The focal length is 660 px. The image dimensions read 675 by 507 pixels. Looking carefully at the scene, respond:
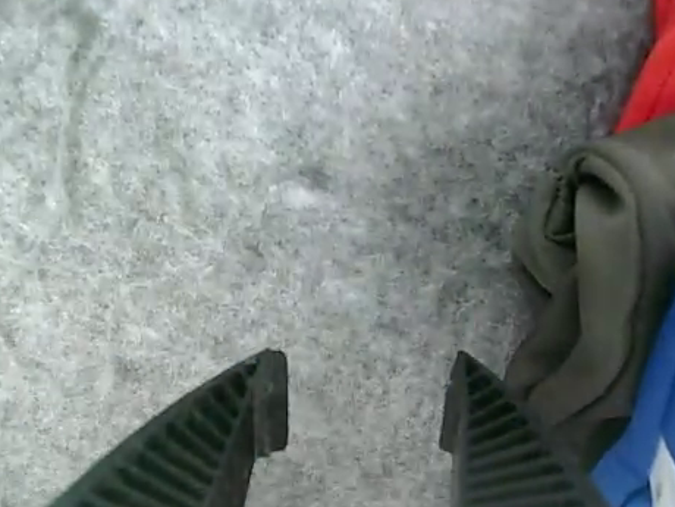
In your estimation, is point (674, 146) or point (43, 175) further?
point (43, 175)

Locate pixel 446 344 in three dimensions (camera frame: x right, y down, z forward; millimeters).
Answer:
(31, 25, 185)

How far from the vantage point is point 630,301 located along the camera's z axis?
117 mm

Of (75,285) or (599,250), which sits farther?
(75,285)

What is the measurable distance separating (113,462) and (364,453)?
0.351 ft

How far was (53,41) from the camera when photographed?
0.516 feet

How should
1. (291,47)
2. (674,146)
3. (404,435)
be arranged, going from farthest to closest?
(404,435), (291,47), (674,146)

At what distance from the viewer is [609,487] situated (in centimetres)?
14.3

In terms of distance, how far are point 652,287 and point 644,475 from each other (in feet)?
0.140

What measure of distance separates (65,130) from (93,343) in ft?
0.182

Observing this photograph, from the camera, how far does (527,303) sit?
18.4cm

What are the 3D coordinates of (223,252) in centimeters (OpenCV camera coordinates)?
(-3.0, 0.0, 17.3)

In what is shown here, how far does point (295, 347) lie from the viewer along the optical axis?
0.593ft

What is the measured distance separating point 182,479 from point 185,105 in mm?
99

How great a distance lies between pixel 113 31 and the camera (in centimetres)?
15.8

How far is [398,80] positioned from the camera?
167 millimetres

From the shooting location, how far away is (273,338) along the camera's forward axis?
17.9 centimetres

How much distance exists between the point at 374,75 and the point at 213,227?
56mm

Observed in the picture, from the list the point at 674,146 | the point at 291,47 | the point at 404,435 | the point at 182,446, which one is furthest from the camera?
the point at 404,435

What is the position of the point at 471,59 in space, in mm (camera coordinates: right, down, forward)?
(34, -49, 167)

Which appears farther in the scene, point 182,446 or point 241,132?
point 241,132

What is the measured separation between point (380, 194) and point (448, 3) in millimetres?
49

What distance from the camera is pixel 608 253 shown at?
11.6 centimetres
